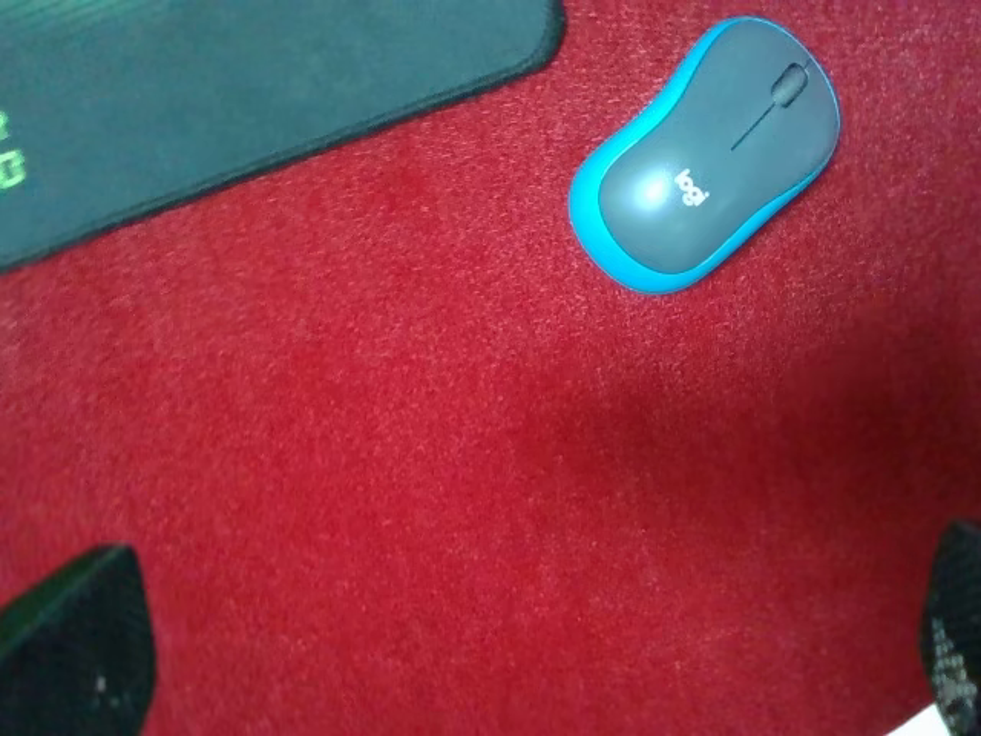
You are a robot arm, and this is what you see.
Find the depth of the mouse at <741, 129>. In inches, please.
=> 11.0
I'd like to know the width of the mouse at <741, 129>. In inches, please.
=> 2.0
Estimate the physical length of the mouse at <741, 129> from the picture. In inches, please.
=> 3.6
